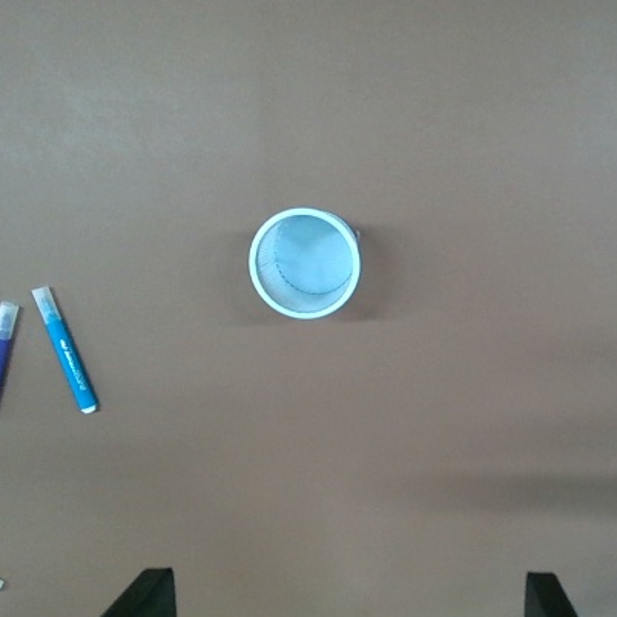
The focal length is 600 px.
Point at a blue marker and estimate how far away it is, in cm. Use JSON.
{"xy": [57, 329], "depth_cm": 58.7}
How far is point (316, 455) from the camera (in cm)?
63.3
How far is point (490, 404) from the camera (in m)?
0.620
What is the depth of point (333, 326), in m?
0.596
